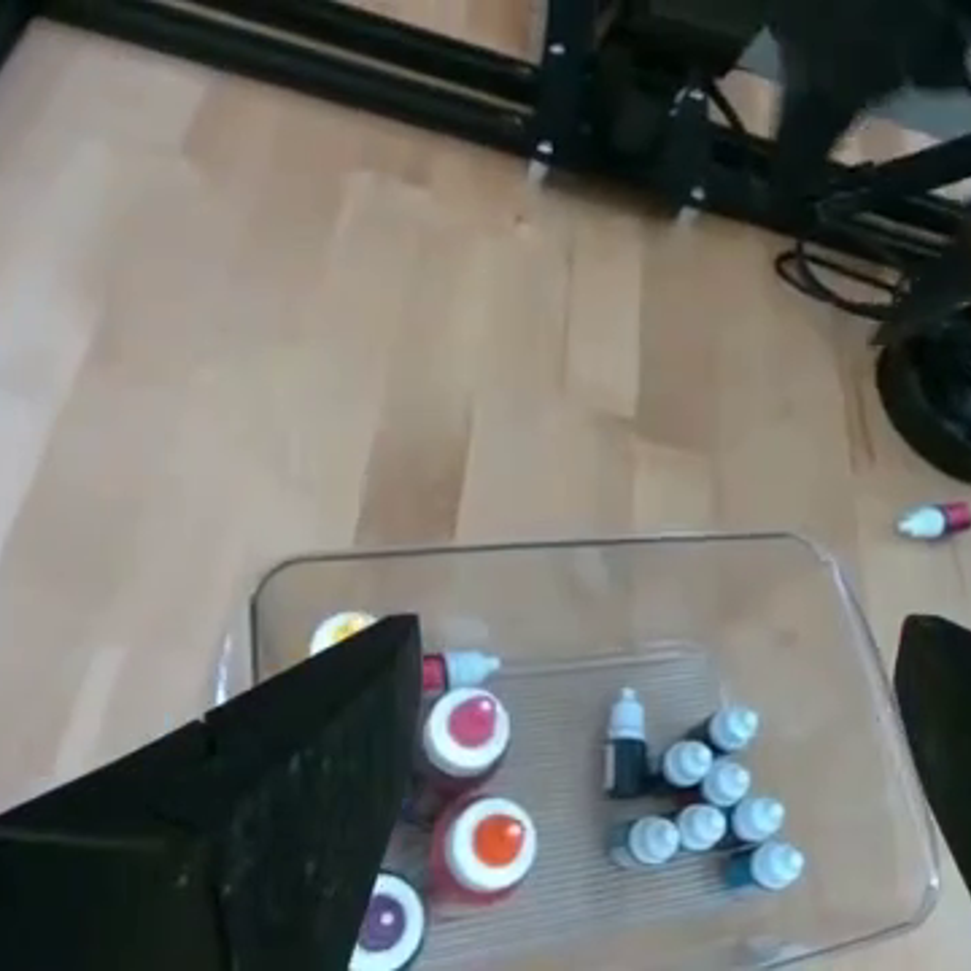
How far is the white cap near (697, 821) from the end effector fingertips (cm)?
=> 28.6 centimeters
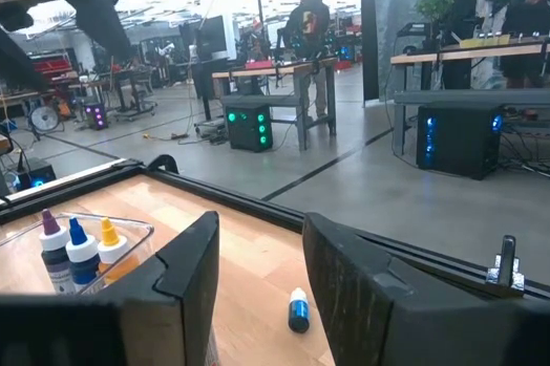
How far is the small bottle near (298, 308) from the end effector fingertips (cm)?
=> 23.2 centimeters
